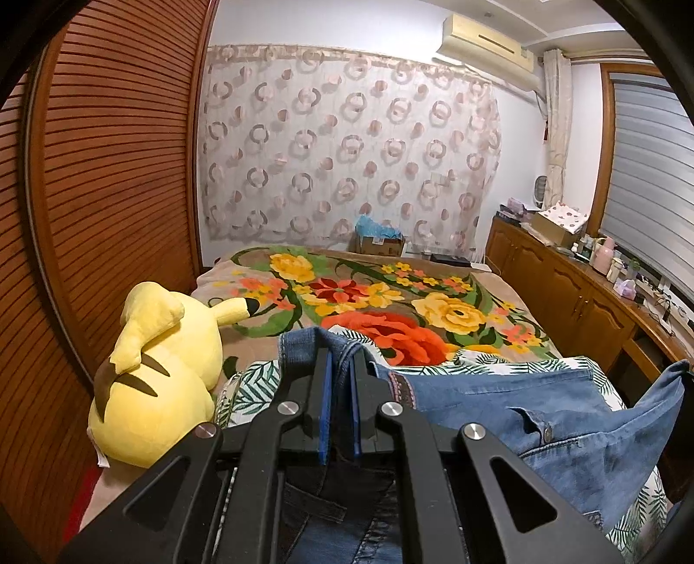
Distance (the spot at pixel (394, 289), the flowered blanket at (391, 304)) (meters) ... 0.12
the spot at pixel (493, 277) depth value (meters) ... 1.34
the yellow plush toy at (152, 378) z distance from camera (meters) ... 0.32
the flowered blanket at (391, 304) depth from viewpoint (meters) ... 0.93
the spot at pixel (394, 289) depth value (meters) ... 1.03
relative depth the spot at pixel (438, 83) wrt the spot at pixel (486, 299) (meters) ... 0.29
